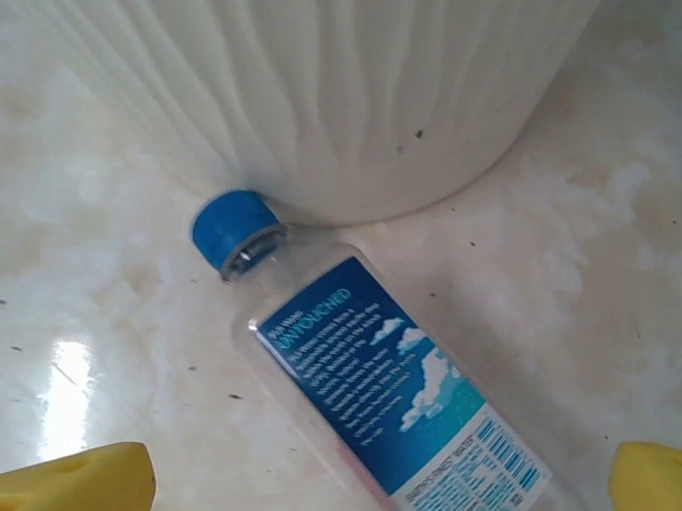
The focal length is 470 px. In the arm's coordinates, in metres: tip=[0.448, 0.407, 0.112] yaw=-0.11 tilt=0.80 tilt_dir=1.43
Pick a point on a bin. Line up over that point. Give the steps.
Bin: pixel (333, 95)
Spot straight below the gripper: (377, 465)
Error right in the image: about -0.013 m
Error up in the image: about 0.092 m
Image right, in the arm's axes = (cos(yaw), sin(yaw)) = (cos(-0.11), sin(-0.11)) = (0.994, -0.110)
Image up, in the arm's axes = (-sin(yaw), cos(yaw)) = (0.110, 0.994)
Move = error right * image right + error up * image up = -0.013 * (0.994, -0.110) + 0.092 * (0.110, 0.994) = (-0.003, 0.093) m
New position = tip + move = (0.448, 0.407) + (-0.003, 0.093) = (0.445, 0.500) m
Length of the move = sqrt((-0.003)^2 + 0.093^2) = 0.093 m
Lined up already (within 0.02 m)? 0.093 >= 0.02, so no
